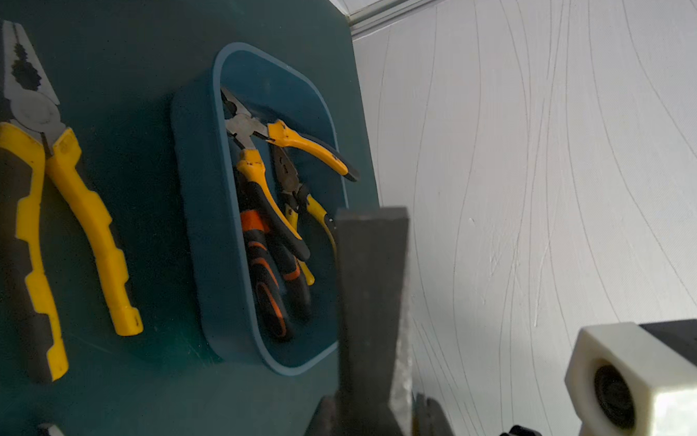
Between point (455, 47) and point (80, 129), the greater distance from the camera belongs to point (455, 47).
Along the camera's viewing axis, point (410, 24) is 652 mm out.
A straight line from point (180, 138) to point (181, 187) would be 34 mm long.
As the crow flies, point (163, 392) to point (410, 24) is 651 mm.
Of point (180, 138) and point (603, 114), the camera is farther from point (603, 114).
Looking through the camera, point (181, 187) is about 280 mm away.
